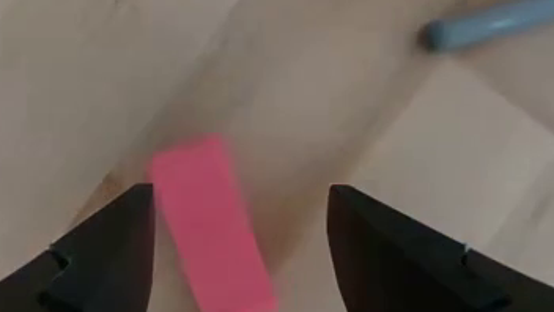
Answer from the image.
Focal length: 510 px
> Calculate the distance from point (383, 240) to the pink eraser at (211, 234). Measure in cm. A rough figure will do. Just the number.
6
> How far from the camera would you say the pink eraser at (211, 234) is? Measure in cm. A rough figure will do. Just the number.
13
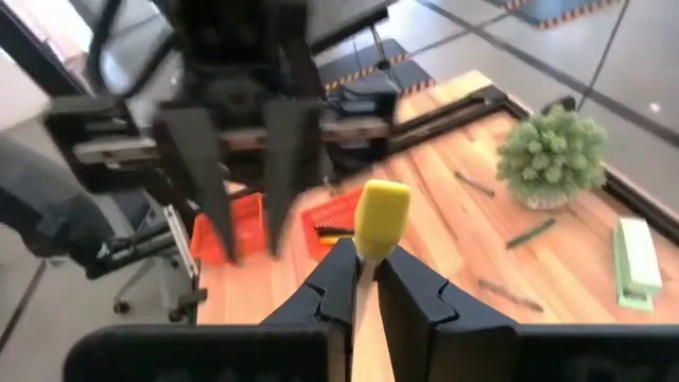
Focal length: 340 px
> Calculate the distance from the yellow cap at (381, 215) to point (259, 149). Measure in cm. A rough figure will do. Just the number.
14
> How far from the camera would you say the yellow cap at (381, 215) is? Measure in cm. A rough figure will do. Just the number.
8
